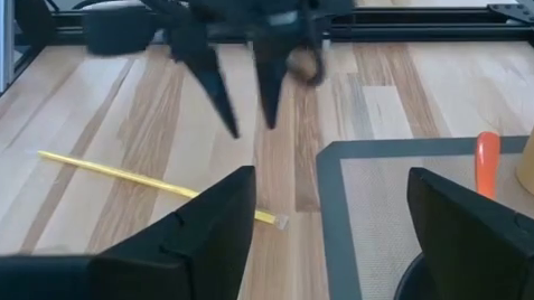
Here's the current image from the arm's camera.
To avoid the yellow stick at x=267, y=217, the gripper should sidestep right.
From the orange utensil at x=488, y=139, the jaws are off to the left as seen in the photo.
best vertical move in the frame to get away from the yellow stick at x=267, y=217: up
